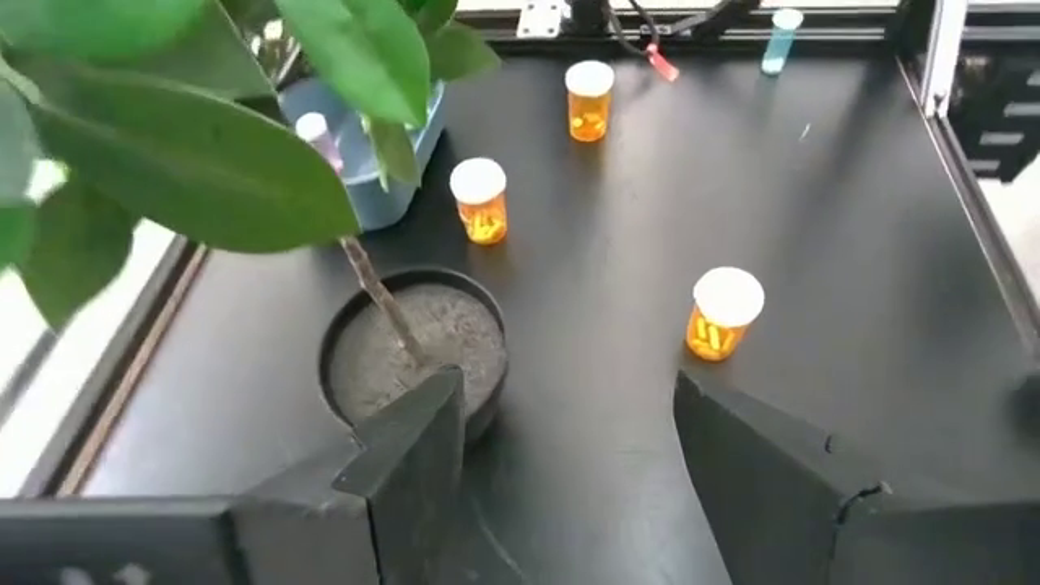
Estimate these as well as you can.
Which way, left or right, is the wrong direction to pan the camera to centre the white cap at <727, 290>?
A: left
B: right
Answer:
A: left
Would a gripper nudging the pale teal bottle at <774, 49> straight to the image's closest side edge push it left or right?
A: left
B: right
Answer:
B: right
